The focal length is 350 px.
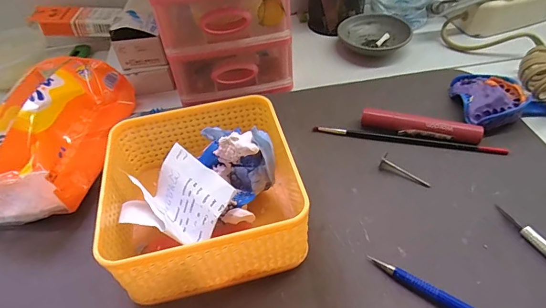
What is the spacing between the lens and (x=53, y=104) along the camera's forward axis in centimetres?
30.4

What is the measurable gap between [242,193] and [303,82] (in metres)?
0.248

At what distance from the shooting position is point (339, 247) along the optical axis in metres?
0.261

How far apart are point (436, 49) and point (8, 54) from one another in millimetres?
554

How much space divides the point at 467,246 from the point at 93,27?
48.6 cm

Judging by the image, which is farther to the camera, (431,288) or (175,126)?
(175,126)

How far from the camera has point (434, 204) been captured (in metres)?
0.283

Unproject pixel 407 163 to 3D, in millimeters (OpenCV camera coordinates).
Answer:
(118, 9, 308)

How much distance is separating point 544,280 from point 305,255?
16.0cm

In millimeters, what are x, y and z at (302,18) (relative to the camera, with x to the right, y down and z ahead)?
(44, -200, 519)

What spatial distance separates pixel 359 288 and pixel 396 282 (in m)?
0.026

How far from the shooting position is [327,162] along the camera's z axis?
0.320 meters

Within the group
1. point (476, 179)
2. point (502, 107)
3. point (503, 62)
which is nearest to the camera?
point (476, 179)

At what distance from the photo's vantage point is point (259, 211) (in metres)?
0.280

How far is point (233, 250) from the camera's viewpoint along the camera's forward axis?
213mm

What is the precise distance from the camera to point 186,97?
0.396 metres

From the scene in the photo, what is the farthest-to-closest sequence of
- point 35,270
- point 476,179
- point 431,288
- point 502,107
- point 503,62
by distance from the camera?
point 503,62
point 502,107
point 476,179
point 35,270
point 431,288

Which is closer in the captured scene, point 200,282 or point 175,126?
point 200,282

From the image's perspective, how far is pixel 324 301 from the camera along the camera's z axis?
0.236 m

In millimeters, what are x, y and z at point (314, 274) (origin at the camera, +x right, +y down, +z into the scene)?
(29, 85, 249)

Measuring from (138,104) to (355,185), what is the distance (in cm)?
26.5

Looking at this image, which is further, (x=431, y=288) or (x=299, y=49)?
(x=299, y=49)

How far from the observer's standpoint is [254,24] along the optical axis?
0.356 meters
